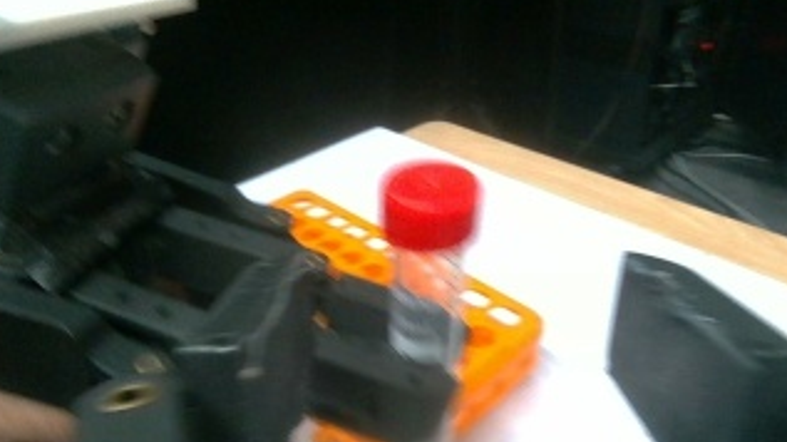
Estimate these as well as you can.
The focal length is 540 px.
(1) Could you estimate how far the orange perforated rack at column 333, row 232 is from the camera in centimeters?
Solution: 39.3
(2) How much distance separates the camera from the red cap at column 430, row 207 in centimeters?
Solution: 10.2
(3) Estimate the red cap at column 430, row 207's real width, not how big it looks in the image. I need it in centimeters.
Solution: 1.8
